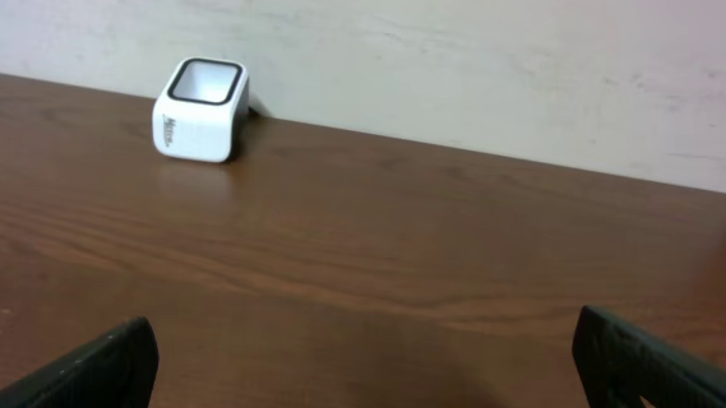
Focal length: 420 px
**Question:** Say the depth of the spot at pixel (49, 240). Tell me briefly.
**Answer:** Measured from the camera, the spot at pixel (49, 240) is 0.337 m away.

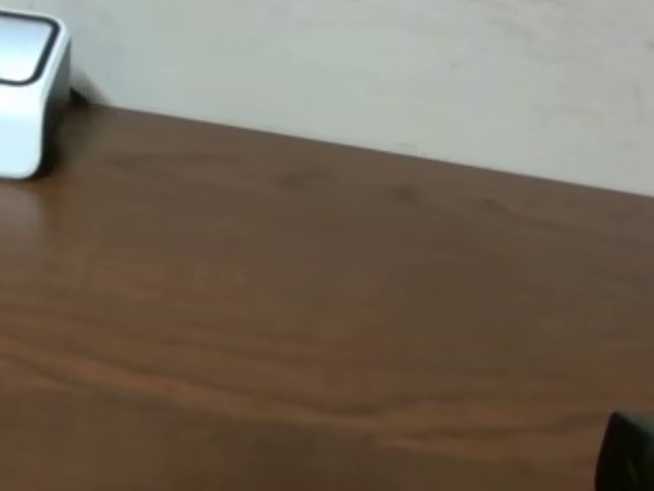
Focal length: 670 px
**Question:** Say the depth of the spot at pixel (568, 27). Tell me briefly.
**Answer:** Measured from the camera, the spot at pixel (568, 27) is 0.573 m away.

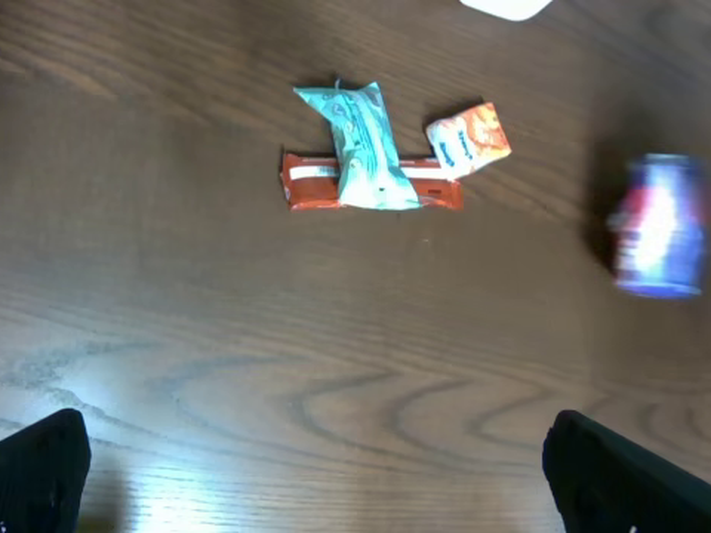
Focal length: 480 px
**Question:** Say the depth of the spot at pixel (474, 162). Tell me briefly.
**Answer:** Measured from the camera, the spot at pixel (474, 162) is 0.449 m away.

